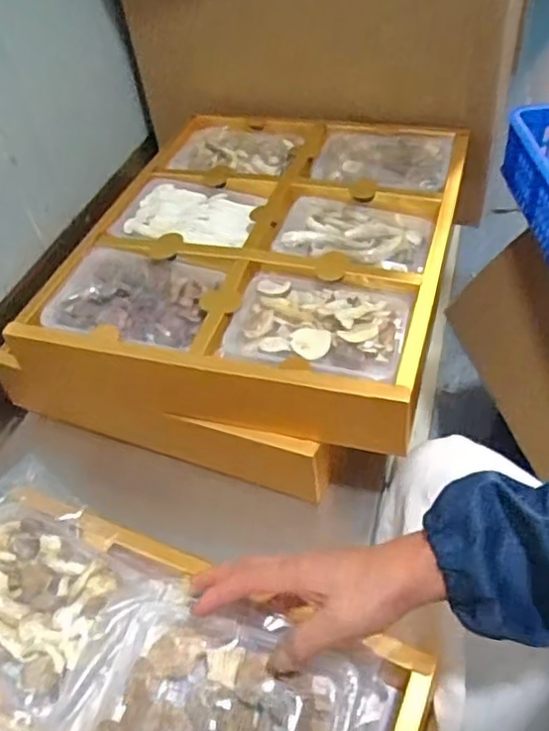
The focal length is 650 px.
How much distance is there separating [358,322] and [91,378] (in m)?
0.260

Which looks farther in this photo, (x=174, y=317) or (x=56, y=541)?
(x=174, y=317)

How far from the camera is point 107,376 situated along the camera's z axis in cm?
62.4

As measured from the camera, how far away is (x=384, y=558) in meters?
0.419

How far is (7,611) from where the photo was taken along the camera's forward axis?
1.653ft

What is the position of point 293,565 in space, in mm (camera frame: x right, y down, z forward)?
(13, 127, 424)

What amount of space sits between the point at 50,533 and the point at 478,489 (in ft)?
1.126

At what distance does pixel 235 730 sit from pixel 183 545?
428 millimetres

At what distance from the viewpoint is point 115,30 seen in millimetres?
872

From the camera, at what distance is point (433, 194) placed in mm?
696

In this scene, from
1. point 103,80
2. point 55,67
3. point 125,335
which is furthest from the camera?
point 103,80

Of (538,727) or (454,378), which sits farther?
(454,378)

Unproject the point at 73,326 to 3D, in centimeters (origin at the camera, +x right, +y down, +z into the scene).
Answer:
(-18.8, -3.8, 62.1)

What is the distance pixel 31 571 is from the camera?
522mm

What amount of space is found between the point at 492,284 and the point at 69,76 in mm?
633

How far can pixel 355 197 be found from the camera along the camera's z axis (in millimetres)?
721

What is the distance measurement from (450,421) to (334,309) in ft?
1.851

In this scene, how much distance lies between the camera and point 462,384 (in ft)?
3.793

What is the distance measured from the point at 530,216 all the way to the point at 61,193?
2.038ft

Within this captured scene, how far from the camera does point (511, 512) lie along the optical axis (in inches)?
15.41

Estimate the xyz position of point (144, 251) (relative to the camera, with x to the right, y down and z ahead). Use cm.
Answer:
(-13.7, -12.2, 69.1)

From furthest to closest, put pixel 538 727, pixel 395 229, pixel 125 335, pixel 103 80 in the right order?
pixel 103 80, pixel 395 229, pixel 125 335, pixel 538 727

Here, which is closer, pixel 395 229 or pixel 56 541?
pixel 56 541
